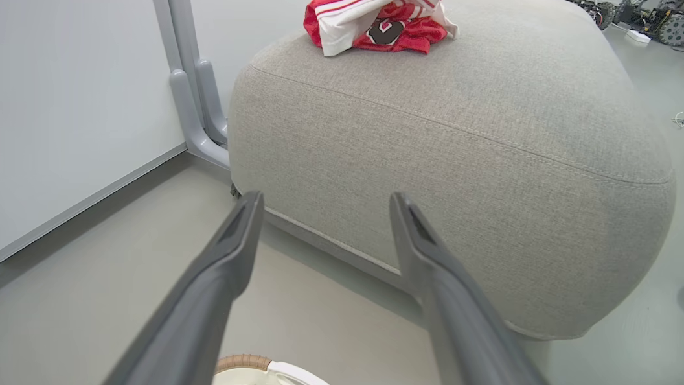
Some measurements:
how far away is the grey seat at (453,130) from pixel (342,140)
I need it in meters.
0.127
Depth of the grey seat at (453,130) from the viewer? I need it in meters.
0.353
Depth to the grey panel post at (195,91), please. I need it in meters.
0.705
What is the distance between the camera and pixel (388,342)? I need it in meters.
0.501
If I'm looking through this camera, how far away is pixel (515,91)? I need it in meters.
0.374
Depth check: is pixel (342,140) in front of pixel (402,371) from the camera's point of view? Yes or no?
yes
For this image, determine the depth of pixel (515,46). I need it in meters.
0.467
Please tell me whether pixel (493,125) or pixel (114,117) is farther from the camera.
pixel (114,117)
